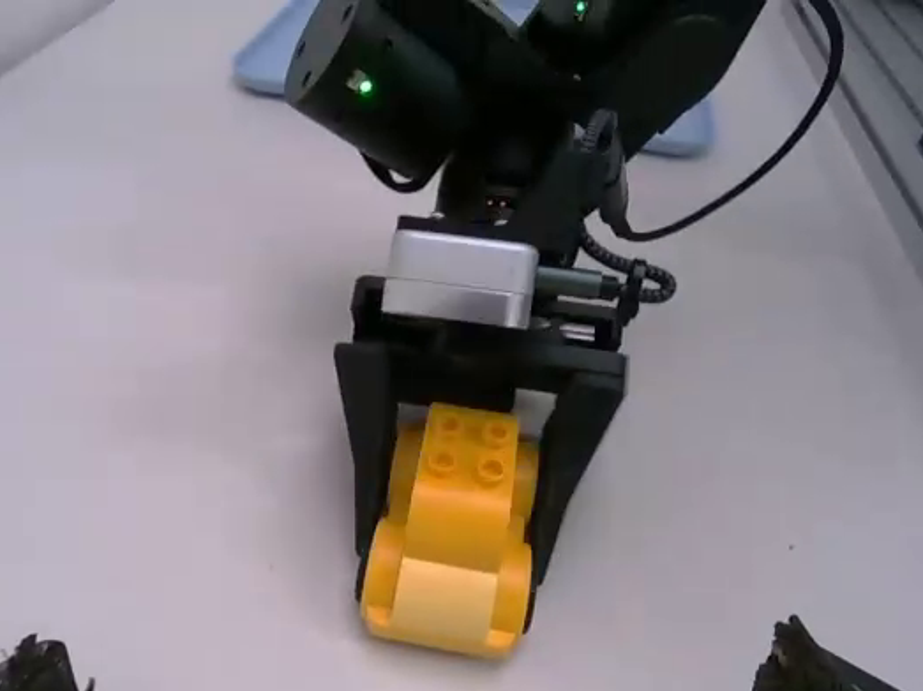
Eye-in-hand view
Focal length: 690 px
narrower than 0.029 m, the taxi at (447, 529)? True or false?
false
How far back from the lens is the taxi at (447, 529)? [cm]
Estimated at 23.0 cm.
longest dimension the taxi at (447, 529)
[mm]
My estimate is 86 mm.
